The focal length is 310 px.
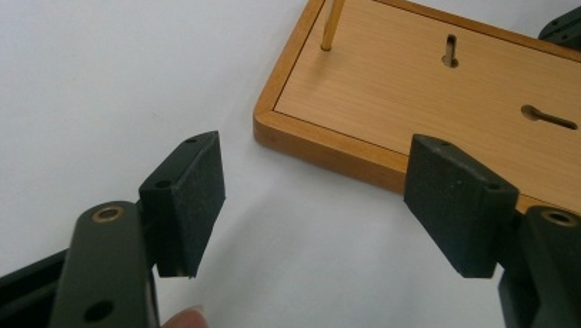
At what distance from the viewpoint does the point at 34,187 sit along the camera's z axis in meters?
0.136

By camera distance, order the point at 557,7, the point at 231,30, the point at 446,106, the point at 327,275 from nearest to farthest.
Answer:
the point at 327,275 < the point at 446,106 < the point at 231,30 < the point at 557,7

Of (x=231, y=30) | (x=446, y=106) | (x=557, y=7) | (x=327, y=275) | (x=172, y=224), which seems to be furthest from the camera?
(x=557, y=7)

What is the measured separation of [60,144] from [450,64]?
0.661ft

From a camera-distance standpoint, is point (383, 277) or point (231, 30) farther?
point (231, 30)

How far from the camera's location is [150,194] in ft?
0.236

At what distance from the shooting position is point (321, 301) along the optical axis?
124 millimetres

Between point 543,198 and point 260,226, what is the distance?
0.120 m

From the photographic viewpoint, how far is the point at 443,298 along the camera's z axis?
0.128 m

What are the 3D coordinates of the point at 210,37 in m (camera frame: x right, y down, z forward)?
(-0.049, -0.078, 0.190)

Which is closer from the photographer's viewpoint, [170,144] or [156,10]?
[170,144]

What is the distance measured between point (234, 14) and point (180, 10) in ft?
0.114

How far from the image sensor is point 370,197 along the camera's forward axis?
0.485 feet

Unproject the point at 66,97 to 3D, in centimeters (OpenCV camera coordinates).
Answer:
(-11.5, -3.4, 16.0)

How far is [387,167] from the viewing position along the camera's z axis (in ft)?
0.446

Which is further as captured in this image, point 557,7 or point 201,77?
point 557,7

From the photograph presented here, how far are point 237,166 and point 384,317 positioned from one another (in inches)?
3.61

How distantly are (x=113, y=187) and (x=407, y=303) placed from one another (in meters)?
0.136

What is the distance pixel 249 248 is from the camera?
132 millimetres

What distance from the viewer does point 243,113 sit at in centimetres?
16.6

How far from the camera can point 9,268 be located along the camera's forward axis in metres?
0.120

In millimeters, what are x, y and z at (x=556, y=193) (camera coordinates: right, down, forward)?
(117, 13, 133)
